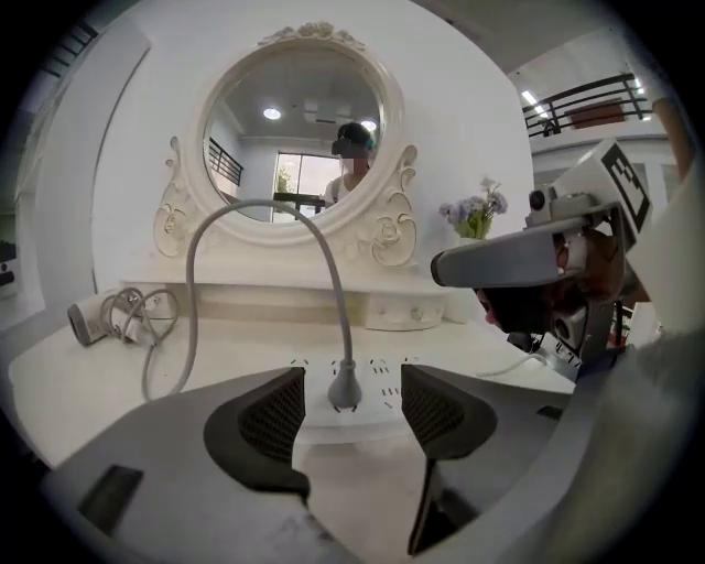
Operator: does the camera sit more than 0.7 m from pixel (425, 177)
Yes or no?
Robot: no
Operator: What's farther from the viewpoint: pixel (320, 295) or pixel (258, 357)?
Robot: pixel (320, 295)
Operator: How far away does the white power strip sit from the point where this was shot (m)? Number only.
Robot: 0.150
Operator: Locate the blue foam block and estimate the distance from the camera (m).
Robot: not in this picture
